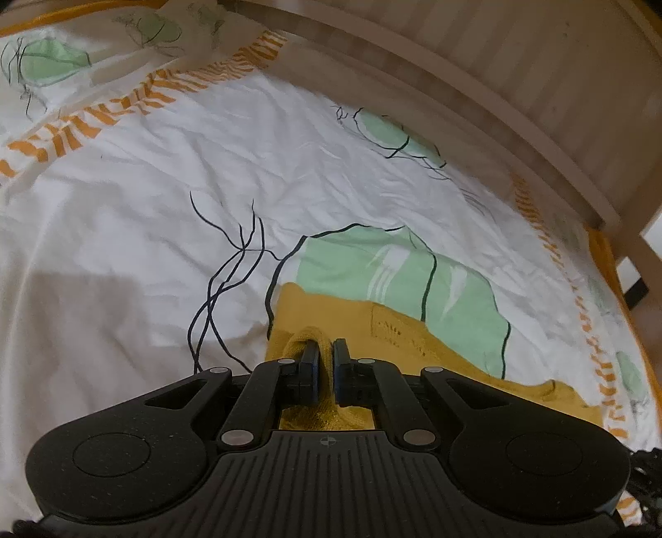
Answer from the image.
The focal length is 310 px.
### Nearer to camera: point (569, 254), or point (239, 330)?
point (239, 330)

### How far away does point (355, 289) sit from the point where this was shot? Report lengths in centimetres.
24.6

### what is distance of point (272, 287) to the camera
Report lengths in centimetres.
21.2

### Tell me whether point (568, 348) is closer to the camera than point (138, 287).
no

